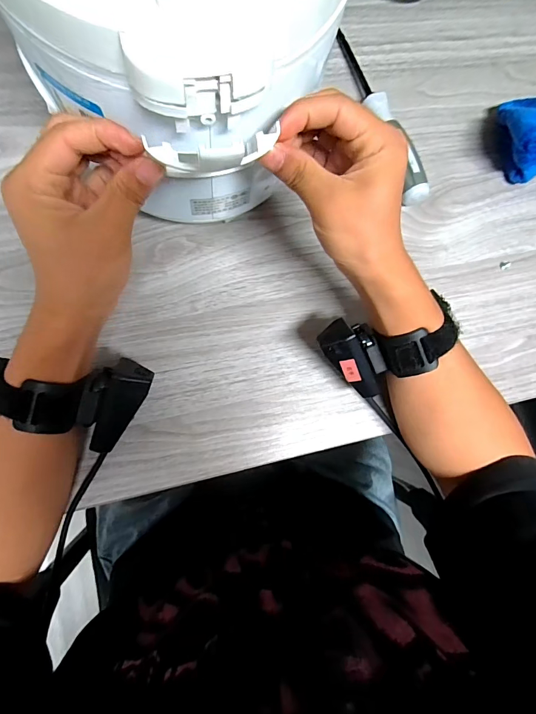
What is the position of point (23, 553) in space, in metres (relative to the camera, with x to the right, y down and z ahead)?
(-0.166, 0.133, 0.258)

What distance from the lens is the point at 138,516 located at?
0.480 metres

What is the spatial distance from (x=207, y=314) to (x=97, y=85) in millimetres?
188

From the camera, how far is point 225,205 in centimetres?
31.1

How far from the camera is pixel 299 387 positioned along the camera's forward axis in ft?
1.165

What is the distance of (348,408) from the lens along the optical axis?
35.7 centimetres

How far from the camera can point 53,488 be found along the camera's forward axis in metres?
0.269

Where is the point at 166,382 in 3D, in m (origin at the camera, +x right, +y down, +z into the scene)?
(-0.091, 0.023, 0.340)

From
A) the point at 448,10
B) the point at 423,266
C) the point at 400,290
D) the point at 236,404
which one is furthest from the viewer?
the point at 448,10

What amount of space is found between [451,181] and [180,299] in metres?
0.308

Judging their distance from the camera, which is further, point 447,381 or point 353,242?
point 447,381

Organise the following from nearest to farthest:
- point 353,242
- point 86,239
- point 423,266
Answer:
point 86,239, point 353,242, point 423,266

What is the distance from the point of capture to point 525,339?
1.270 feet

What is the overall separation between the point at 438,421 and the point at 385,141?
204mm

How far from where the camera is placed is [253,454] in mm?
342

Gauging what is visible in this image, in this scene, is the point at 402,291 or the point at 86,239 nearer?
the point at 86,239

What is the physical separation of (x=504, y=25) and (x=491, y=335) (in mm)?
364

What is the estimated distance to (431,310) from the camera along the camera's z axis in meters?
0.275

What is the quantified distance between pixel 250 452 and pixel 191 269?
0.177 m

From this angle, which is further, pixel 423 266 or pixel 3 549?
pixel 423 266

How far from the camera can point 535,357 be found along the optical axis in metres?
0.386

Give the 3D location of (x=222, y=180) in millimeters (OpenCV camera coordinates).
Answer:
(-33, -129, 277)

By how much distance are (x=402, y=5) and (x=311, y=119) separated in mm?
350
